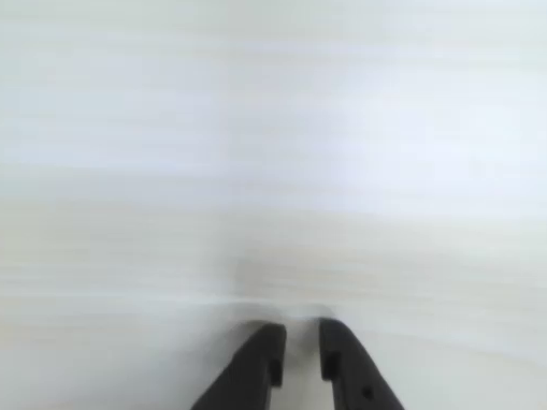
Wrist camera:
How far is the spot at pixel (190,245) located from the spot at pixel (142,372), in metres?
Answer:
0.043 m
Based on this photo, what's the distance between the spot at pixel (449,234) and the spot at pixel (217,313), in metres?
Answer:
0.075 m
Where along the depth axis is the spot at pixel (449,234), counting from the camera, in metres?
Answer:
0.117 m
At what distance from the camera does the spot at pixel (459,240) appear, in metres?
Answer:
0.117 m
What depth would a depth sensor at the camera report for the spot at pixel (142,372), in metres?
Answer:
0.113 m
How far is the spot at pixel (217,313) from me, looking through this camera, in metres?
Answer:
0.114 m
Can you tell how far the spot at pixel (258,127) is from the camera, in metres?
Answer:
0.116 m
